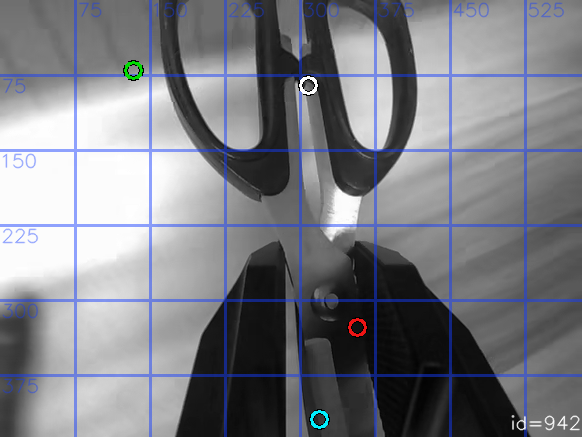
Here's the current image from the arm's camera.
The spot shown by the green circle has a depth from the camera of 0.21 m.
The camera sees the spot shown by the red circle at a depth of 0.09 m.
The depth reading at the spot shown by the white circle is 0.10 m.
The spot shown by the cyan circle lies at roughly 0.08 m from the camera.
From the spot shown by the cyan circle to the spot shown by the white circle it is 0.08 m.
